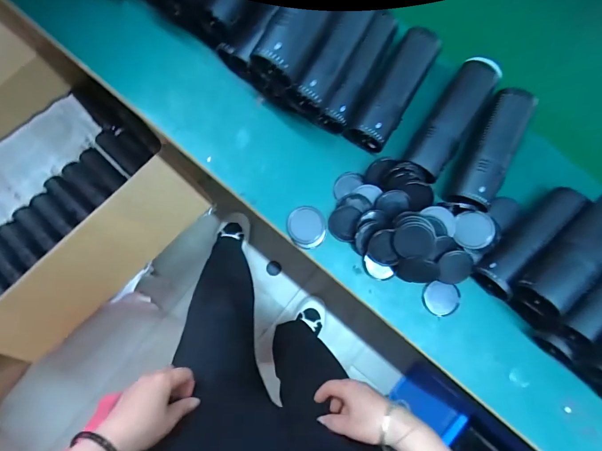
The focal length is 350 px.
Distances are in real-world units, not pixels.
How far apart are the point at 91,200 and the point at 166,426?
737 millimetres

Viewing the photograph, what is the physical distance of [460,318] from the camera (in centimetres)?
48.2

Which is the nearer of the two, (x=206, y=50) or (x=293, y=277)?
(x=206, y=50)

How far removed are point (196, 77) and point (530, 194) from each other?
510mm

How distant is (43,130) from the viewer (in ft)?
3.23

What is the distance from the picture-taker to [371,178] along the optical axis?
47.6 cm

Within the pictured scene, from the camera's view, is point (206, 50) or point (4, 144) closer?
point (206, 50)

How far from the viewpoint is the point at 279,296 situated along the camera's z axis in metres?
1.21

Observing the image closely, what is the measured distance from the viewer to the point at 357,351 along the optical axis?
1214mm

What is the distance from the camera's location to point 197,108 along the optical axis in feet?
1.67

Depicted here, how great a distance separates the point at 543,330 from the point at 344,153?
1.149ft

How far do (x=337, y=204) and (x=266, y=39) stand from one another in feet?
0.73

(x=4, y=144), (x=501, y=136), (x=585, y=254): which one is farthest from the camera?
(x=4, y=144)

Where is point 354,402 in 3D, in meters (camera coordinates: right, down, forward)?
(0.066, 0.218, 0.434)

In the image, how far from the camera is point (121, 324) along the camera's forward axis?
1.19 m

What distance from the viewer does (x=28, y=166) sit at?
3.197 ft

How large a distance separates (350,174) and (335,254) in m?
0.11

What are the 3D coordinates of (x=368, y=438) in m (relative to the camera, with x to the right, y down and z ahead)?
(0.077, 0.245, 0.403)

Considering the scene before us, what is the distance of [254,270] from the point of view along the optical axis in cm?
121.0

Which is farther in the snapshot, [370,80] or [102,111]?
[102,111]

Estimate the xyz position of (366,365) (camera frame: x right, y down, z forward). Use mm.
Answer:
(227, 480, 1209)

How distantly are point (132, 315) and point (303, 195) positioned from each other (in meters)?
0.97

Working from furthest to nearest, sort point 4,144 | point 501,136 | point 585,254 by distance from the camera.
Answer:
point 4,144 > point 501,136 > point 585,254
